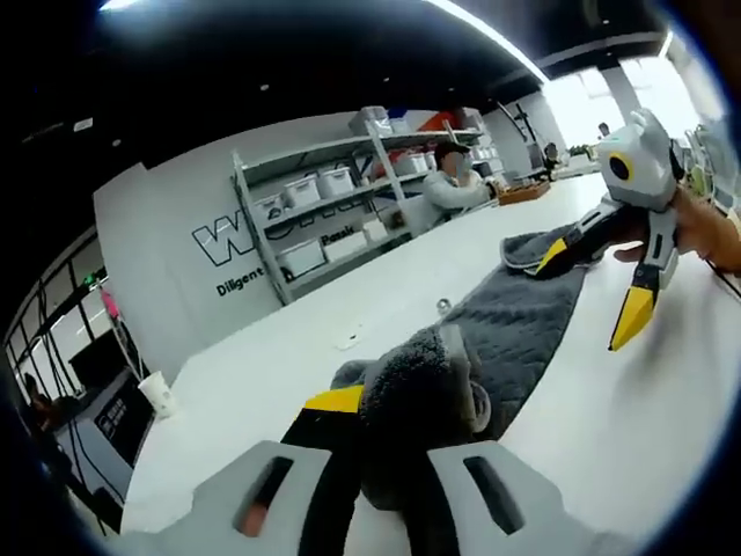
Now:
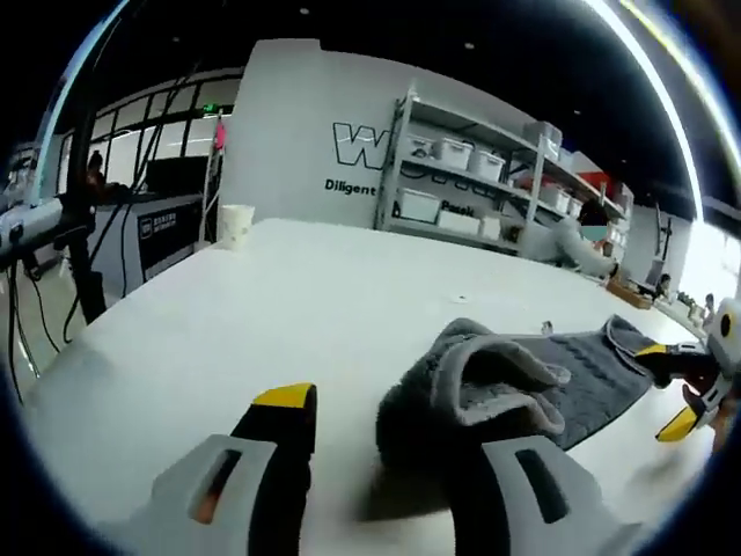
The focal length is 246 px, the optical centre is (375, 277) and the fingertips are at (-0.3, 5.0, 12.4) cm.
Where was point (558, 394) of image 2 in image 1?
[473, 377]
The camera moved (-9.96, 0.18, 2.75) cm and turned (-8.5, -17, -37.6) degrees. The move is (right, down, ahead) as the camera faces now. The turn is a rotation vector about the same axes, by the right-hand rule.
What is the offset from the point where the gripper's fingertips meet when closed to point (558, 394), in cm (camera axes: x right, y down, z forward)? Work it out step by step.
Match in image 1: (473, 377)
Lens distortion: too large to triangulate
Depth by eye: about 16.6 cm
Right of the camera: about 17.6 cm
Down from the camera: about 11.2 cm
From the fingertips = (right, down, depth) - fingertips = (17.6, 11.2, 16.6) - (-0.3, 5.0, 12.4) = (17.9, 6.2, 4.2) cm
If I closed now, would that point be between the fingertips? no
